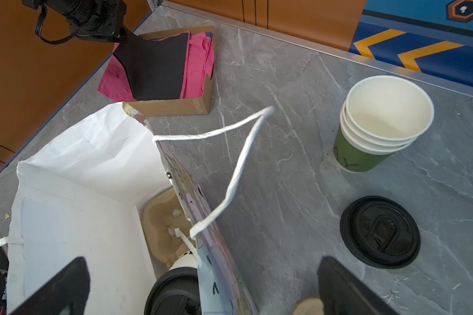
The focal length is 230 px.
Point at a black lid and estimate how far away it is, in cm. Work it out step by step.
Position in the image: (378, 227)
Edge pixels: (356, 257), (404, 209)
Size in the image = √((404 - 356)² + (257 - 209)²) = 68 px
Physical size ≈ 8.9 cm
Distance = focal length × physical size / size in the image = 230 × 8.9 / 68 = 30.1 cm
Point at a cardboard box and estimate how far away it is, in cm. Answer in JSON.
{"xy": [179, 106], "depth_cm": 50.0}
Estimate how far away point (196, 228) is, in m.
0.140
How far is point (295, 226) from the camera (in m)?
0.375
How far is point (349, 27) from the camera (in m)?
0.488
